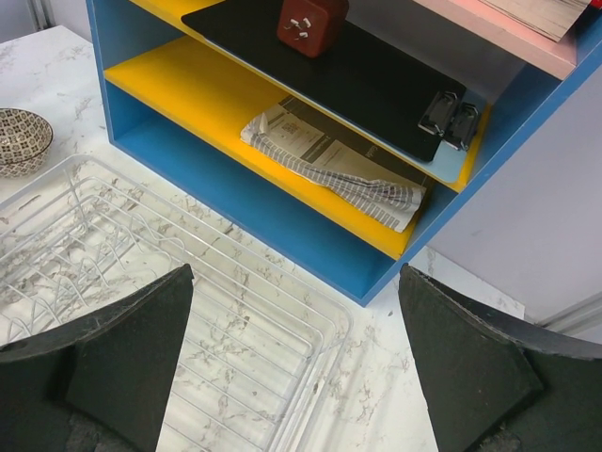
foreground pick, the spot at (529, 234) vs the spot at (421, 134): The spot at (421, 134)
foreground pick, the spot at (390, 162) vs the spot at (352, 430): The spot at (352, 430)
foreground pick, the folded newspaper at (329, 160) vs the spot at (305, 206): The folded newspaper at (329, 160)
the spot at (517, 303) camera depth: 66.6 centimeters
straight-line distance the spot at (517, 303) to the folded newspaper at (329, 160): 45.3 centimeters
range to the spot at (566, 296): 61.2 centimeters
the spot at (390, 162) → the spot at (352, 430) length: 37.1 centimeters
